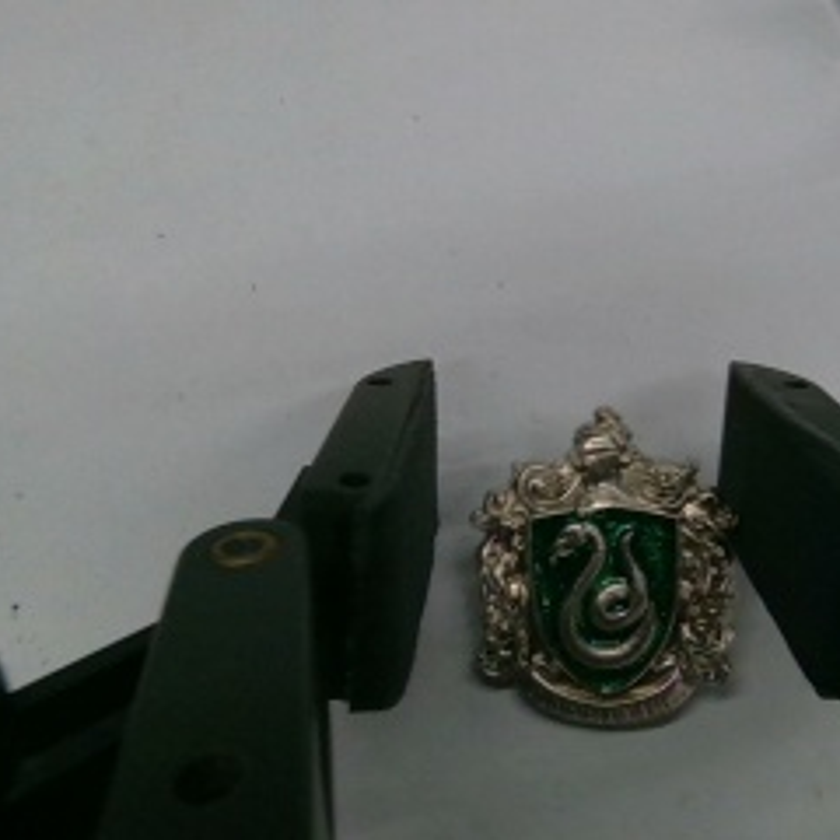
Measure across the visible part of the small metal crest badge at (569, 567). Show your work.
Physical size ≈ 3.0 cm
Endpoints: (481, 567), (729, 567)
Size in pixels = 729 - 481 = 248 px
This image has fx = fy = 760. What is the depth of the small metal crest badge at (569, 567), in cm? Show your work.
Depth = focal length · physical size / size in pixels = 760 · 3.0 / 248 = 9.2 cm
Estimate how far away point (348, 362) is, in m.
0.118
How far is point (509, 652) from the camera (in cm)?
9.5
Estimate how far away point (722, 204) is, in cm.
12.9
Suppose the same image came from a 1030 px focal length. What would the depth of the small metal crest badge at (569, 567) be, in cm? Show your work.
Depth = focal length · physical size / size in pixels = 1030 · 3.0 / 248 = 12.5 cm
